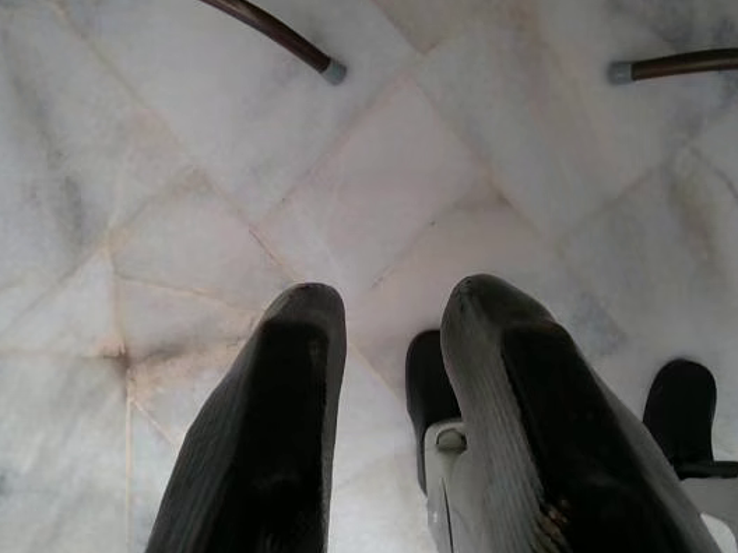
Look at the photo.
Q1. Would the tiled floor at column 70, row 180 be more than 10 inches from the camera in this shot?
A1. Yes.

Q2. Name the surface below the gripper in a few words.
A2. A pale, veined floor

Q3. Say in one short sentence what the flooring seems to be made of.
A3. It seems to be made of marble or a similar stone.

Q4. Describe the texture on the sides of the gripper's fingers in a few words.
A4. Fine parallel ridges

